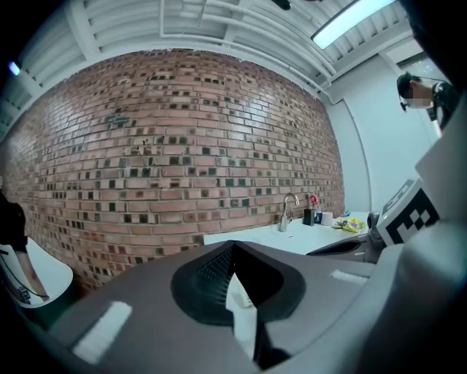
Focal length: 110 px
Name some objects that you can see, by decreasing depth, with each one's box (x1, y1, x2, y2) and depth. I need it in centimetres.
- dark blue cup: [314, 212, 323, 224]; 73.9 cm
- black container: [303, 208, 315, 226]; 71.6 cm
- silver faucet: [279, 193, 299, 232]; 66.5 cm

